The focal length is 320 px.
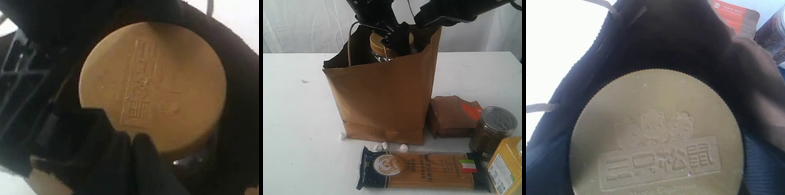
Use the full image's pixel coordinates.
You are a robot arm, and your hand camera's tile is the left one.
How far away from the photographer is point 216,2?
0.581 meters

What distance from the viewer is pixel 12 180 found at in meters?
0.452

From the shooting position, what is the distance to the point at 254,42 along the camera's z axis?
535 mm

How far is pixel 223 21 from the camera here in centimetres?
55.9

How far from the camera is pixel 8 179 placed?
453mm

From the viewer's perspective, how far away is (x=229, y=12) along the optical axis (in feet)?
1.864
